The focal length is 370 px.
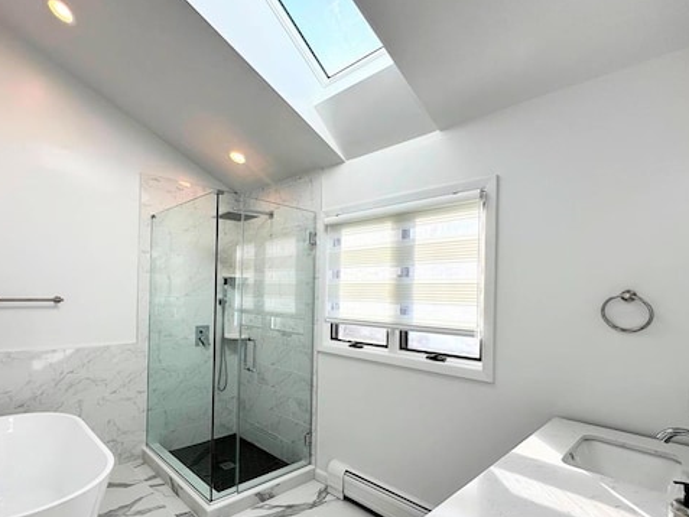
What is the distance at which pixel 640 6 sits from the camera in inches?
59.8

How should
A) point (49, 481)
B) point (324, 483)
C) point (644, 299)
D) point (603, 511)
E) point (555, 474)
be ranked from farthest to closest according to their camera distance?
point (324, 483) → point (49, 481) → point (644, 299) → point (555, 474) → point (603, 511)

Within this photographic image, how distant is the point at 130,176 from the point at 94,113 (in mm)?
504

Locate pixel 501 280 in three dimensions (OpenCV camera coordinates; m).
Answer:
(0.77, 0.13, 1.95)

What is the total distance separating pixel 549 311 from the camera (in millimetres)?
1799

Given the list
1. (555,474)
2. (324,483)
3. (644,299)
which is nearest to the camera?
(555,474)

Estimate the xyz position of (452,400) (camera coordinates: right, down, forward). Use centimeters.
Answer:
(57, 79, 203)

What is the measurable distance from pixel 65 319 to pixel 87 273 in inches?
14.6

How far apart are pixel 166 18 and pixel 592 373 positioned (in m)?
2.71

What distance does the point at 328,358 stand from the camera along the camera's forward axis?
263 centimetres

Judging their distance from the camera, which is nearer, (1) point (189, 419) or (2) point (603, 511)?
(2) point (603, 511)

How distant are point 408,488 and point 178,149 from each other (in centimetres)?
311

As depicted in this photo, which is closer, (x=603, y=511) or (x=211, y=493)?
(x=603, y=511)

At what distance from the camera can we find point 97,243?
2661 millimetres

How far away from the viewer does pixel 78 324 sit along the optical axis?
8.26 ft

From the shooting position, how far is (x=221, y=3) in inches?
81.5

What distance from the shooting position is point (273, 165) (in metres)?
2.94

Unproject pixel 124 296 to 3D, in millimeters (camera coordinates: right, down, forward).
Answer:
(-1788, 317, 2783)

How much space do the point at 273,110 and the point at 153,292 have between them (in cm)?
177

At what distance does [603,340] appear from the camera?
5.44 feet

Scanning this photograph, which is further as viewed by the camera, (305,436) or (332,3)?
(305,436)

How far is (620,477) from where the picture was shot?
1.45 metres

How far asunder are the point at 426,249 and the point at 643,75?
3.65 feet
